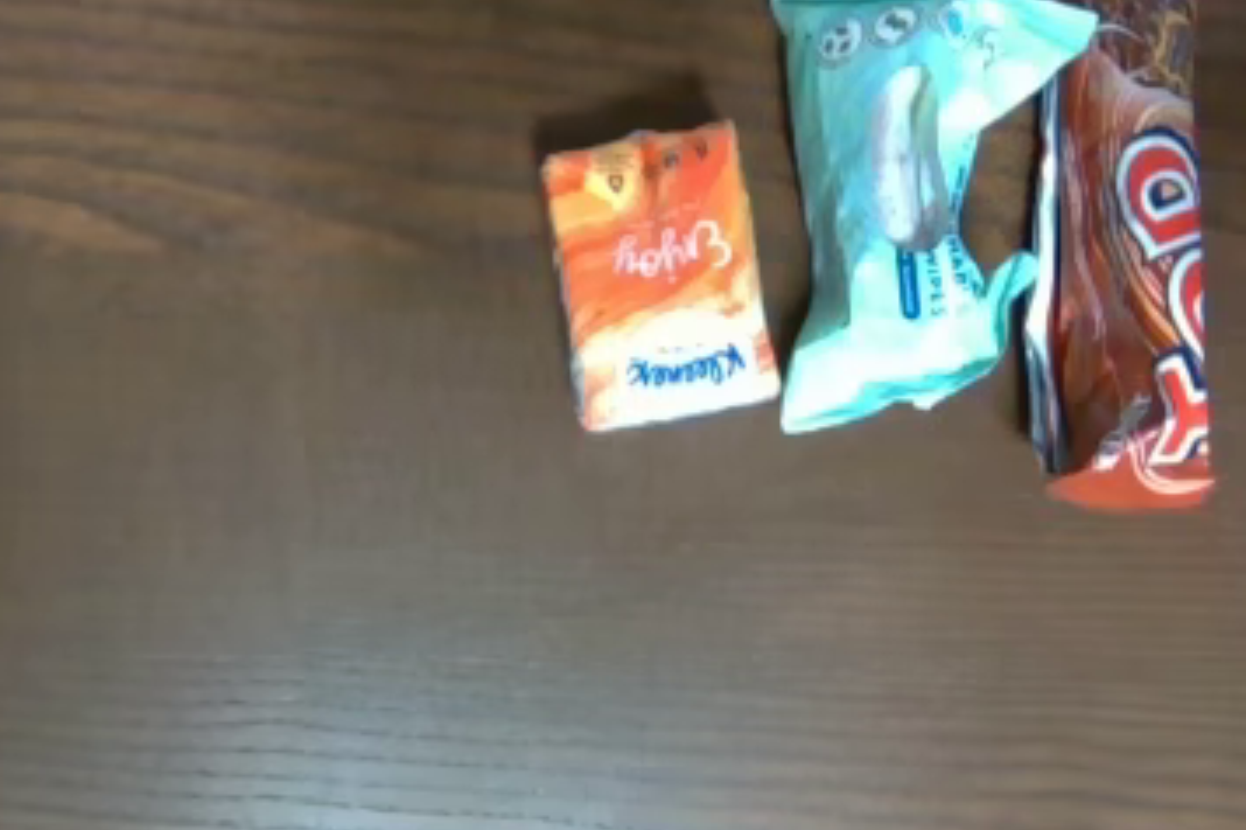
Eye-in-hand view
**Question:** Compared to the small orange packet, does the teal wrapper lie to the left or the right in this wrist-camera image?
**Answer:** right

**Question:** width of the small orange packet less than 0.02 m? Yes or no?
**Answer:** No

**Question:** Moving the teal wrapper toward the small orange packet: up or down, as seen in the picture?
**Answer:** down

